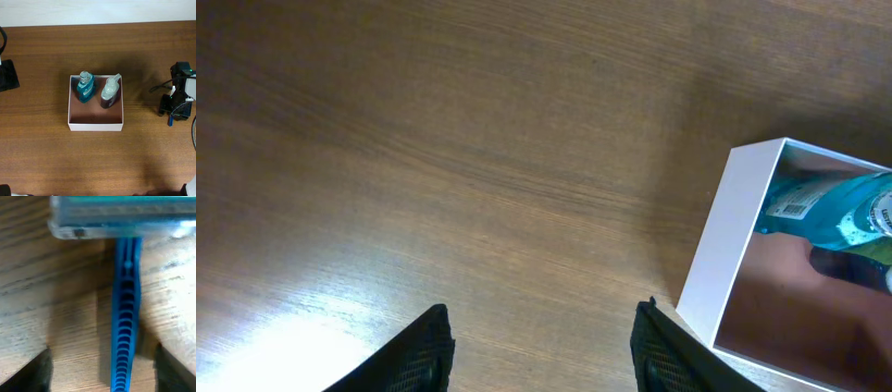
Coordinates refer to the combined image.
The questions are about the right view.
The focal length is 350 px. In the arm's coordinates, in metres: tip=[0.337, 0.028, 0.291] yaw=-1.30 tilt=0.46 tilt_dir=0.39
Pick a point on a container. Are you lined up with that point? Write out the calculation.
Container: pixel (718, 251)
Where the gripper would land: (559, 225)
Offset right in the picture ≈ 0.154 m
Offset up in the picture ≈ -0.018 m
Picture right, in the arm's axes = (cos(yaw), sin(yaw)) = (cos(-1.30), sin(-1.30)) = (0.267, -0.964)
Picture up, in the arm's axes = (-sin(yaw), cos(yaw)) = (0.964, 0.267)
Move = offset right * picture right + offset up * picture up = 0.154 * (0.267, -0.964) + (-0.018) * (0.964, 0.267) = (0.024, -0.153) m
Goal = tip + move = (0.337, 0.028) + (0.024, -0.153) = (0.361, -0.125) m
Distance to move = sqrt(0.024^2 + (-0.153)^2) = 0.155 m
Lined up (within 0.02 m)? 0.155 >= 0.02, so no
